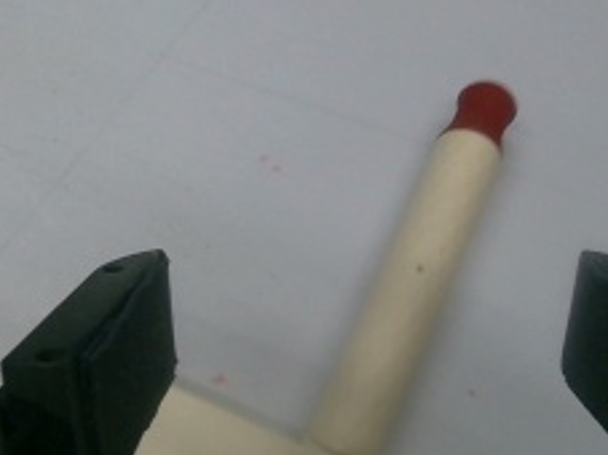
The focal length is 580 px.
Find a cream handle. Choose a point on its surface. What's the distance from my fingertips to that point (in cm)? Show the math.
Where the fingertips would meet: pixel (369, 304), depth ≈ 11.2 cm
Cream handle: pixel (411, 282), depth ≈ 17.8 cm
Ahead = object depth - fingertip depth = 17.8 - 11.2 = 6.6 cm
Right of the fingertips ≈ 1.8 cm
Down from the fingertips ≈ -0.3 cm
Straight-line distance = √(ahead² + right² + down²) = √(6.6² + 1.8² + (-0.3)²) = 6.8 cm
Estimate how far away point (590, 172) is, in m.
0.21
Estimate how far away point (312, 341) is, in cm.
17.3
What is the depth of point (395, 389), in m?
0.16
